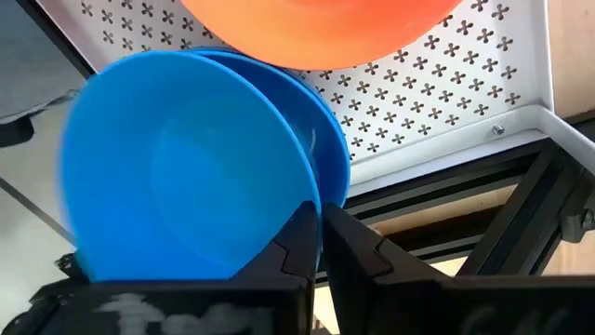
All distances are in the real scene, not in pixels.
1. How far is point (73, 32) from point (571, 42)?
263 millimeters
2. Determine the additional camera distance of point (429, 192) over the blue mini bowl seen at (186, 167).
34 millimeters
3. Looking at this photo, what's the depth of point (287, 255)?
67 millimeters
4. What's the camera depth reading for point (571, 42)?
146 millimeters
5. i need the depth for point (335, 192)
151 millimeters
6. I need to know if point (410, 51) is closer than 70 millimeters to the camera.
no
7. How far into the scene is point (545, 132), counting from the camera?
161 millimeters
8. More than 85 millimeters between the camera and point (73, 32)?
yes
